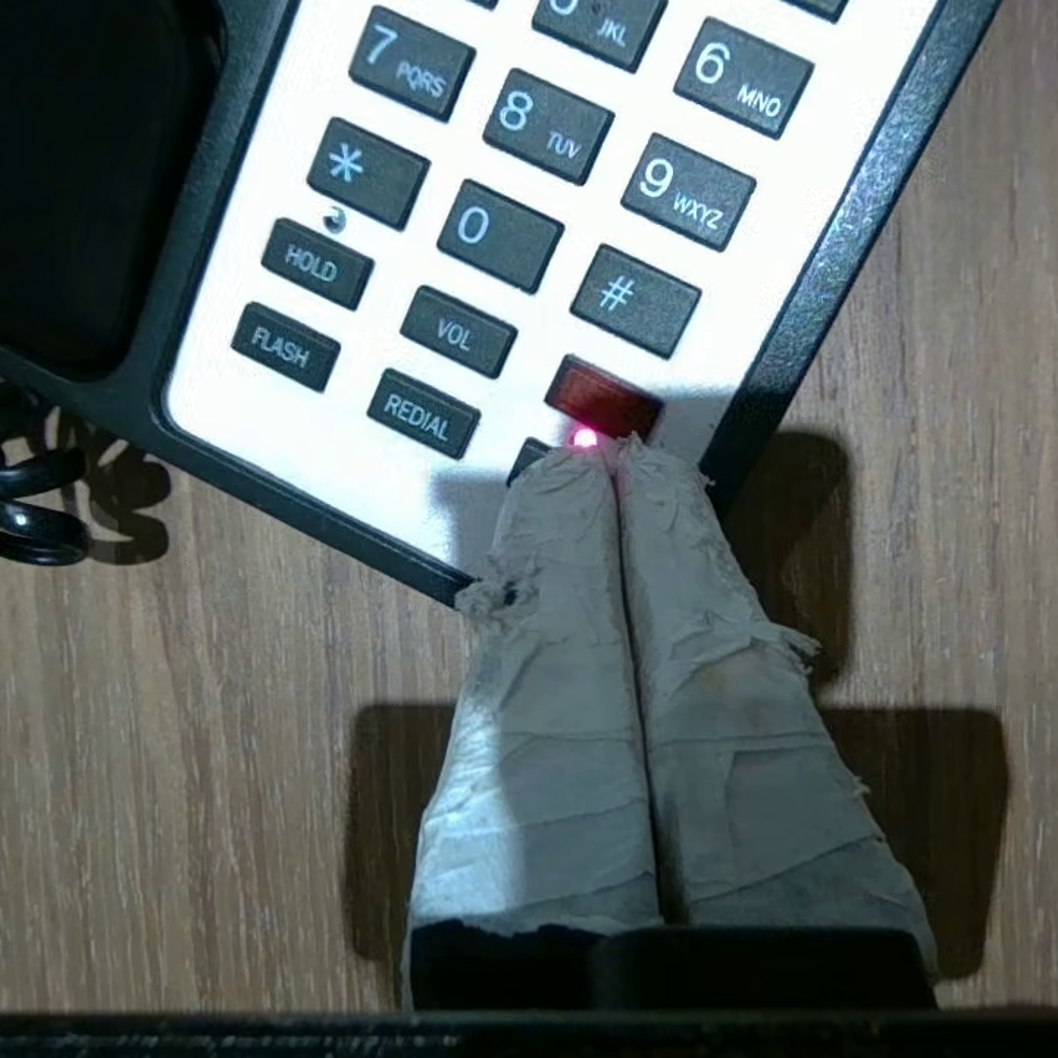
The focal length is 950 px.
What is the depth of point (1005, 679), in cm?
15.7
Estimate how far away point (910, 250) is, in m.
0.153
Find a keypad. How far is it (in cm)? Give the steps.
Pixel: (742, 78)
Opposite edges: (689, 52), (796, 102)
Span in the image = sqrt((796 - 689)**2 + (102 - 52)**2) = 118 px
Physical span ~ 1.5 cm
Depth = focal length * physical span / span in the image = 950 * 1.5 / 118 = 12.1 cm
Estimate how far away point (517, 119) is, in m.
0.125
